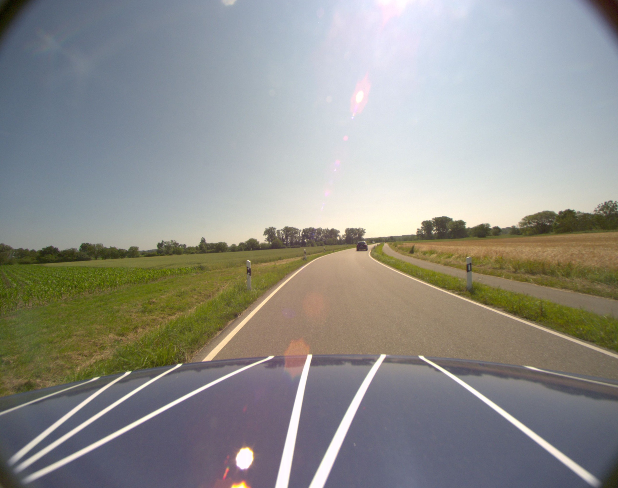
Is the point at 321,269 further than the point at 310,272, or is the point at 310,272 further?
the point at 321,269

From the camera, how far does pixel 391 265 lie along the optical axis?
15.1m

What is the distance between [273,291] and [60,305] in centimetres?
992

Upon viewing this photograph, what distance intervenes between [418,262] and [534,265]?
9117 mm

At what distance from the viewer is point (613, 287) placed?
6770mm

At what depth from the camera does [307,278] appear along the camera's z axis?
403 inches

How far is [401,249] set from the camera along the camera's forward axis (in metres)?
36.2

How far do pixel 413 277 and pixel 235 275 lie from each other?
11946 millimetres

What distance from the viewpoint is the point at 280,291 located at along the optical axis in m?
7.68

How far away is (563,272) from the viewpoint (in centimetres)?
847

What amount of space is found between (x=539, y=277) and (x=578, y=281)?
118cm

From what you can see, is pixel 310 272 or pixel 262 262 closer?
pixel 310 272

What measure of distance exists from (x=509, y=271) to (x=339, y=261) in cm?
1094

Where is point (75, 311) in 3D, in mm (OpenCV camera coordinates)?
(-9370, 2581, 8652)

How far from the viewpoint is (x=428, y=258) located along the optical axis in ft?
65.0

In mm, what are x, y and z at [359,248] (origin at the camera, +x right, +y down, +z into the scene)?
(8348, 275, 36681)

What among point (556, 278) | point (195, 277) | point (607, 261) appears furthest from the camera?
point (195, 277)

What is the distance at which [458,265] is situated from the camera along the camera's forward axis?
1380cm

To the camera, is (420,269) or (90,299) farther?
(420,269)

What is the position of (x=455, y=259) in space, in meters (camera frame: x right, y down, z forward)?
(10.84, 0.98, 16.25)

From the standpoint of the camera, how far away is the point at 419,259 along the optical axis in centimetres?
2076

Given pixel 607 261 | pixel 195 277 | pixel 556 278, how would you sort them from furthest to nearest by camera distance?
pixel 195 277, pixel 607 261, pixel 556 278

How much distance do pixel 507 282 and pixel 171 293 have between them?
51.2ft
